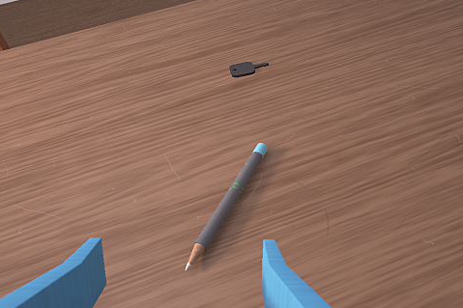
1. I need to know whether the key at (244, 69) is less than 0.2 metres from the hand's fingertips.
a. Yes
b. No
b
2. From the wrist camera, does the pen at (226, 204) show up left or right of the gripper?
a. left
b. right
b
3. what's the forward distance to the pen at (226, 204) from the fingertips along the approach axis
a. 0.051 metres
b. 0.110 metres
b
